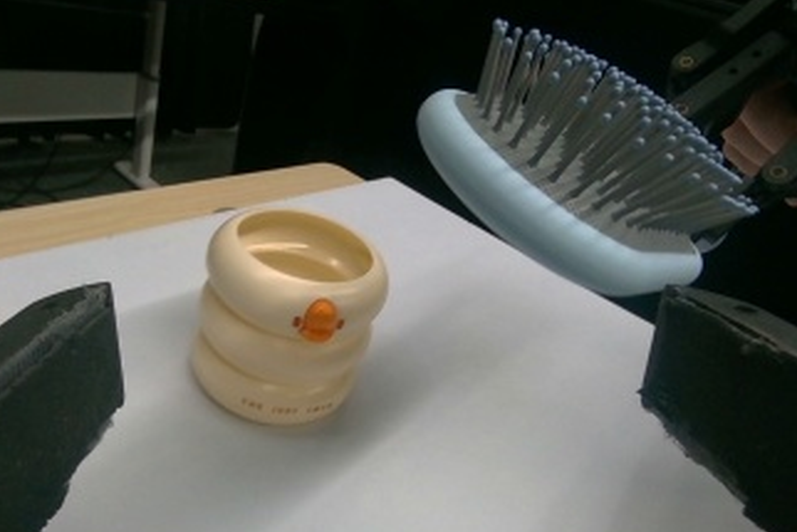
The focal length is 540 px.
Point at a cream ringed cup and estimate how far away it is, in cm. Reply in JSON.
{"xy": [290, 313], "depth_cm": 26.5}
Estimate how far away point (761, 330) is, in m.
0.071
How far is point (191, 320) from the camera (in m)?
0.374
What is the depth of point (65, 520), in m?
0.239
